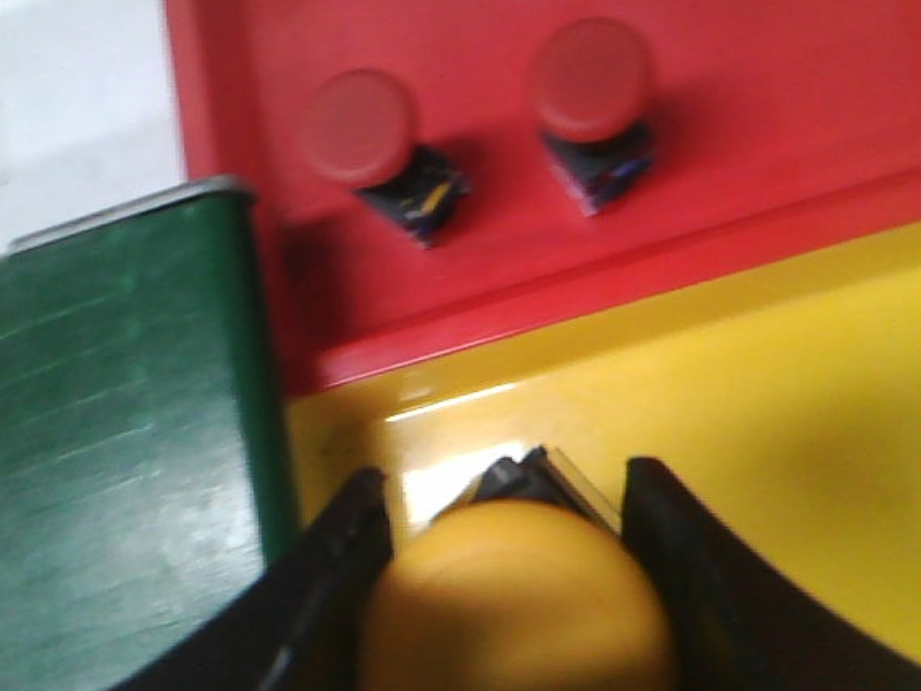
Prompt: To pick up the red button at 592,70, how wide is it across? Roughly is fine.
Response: 3 cm

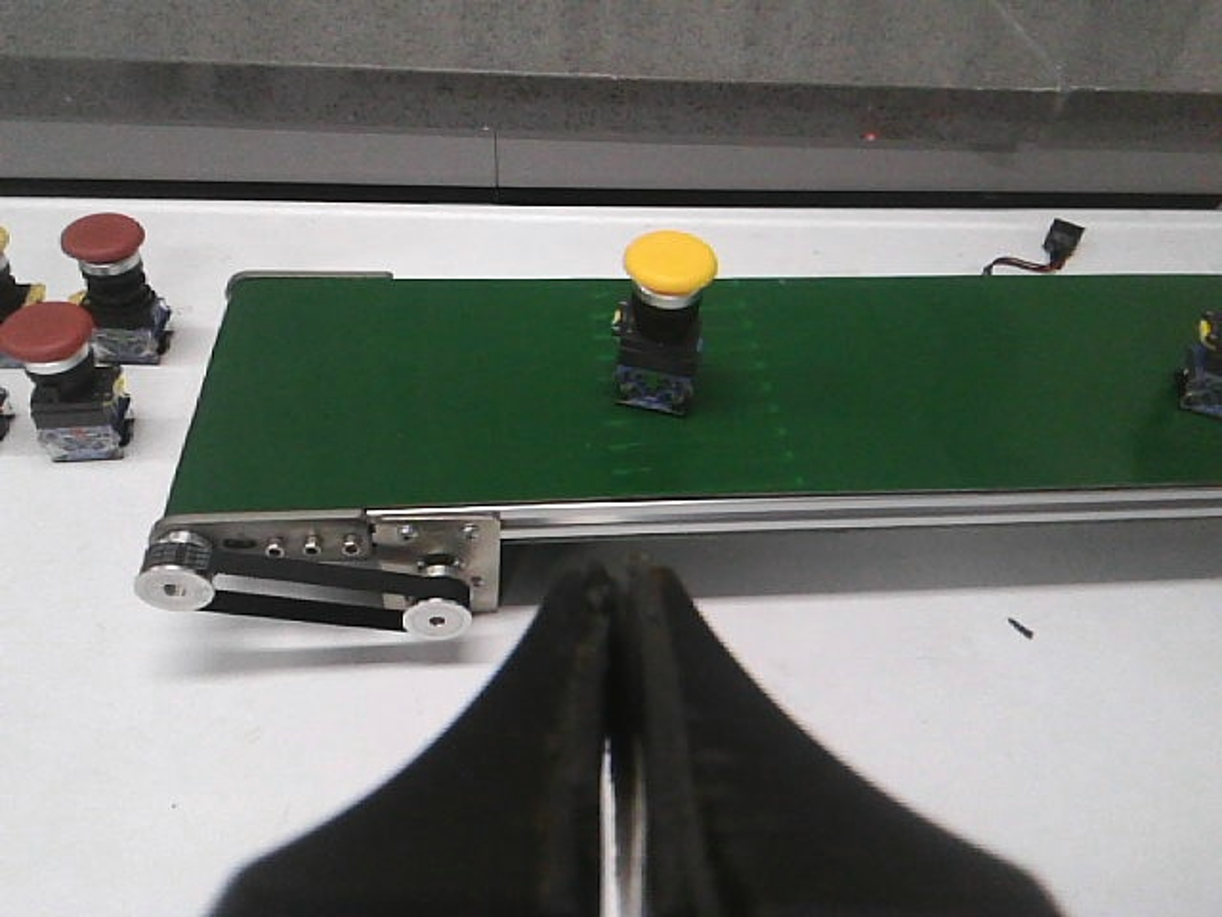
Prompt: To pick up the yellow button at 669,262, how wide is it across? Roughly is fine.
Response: 4 cm

